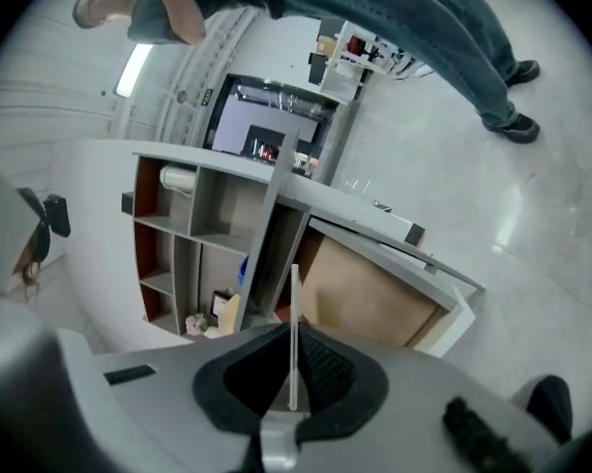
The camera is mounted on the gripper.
Compute the depth of the drawer at <375, 292> in camera coordinates. Estimated at 7.4 inches.
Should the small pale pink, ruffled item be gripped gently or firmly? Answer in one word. Gently
Say whether pixel <288, 152> sits closer to the lens than pixel <371, 288> does. Answer yes or no. Yes.
Please give distance of pixel <288, 152> from the drawer at <375, 292>. Roughly 7.9 inches.
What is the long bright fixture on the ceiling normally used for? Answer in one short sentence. It is used to light the room.
Measured from the camera, is pixel <206, 266> farther than pixel <382, 261>? Answer yes or no. Yes.
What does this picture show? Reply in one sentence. A tilted fisheye view from a gripper shows a grey shelving unit with open compartments, a pale shiny floor and the legs of a person in jeans.
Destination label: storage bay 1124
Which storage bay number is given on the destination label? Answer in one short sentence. The label gives storage bay 1124.
